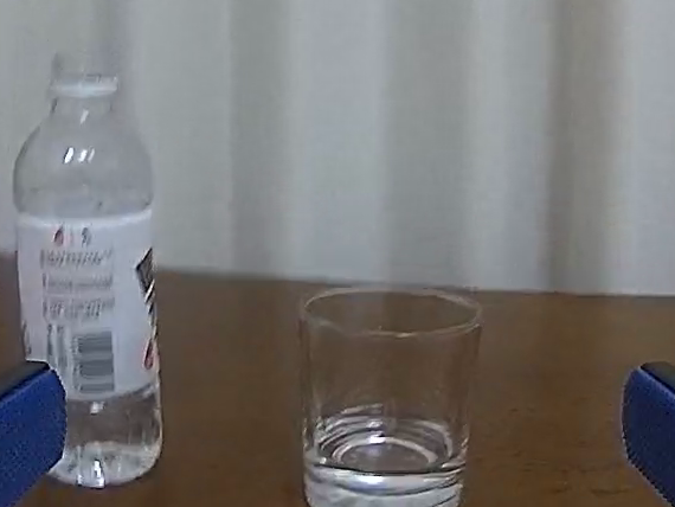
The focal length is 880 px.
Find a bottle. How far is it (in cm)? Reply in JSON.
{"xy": [85, 181], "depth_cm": 33.7}
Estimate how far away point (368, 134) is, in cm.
75.3
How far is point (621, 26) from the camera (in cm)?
68.5
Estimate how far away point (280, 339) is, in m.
0.564
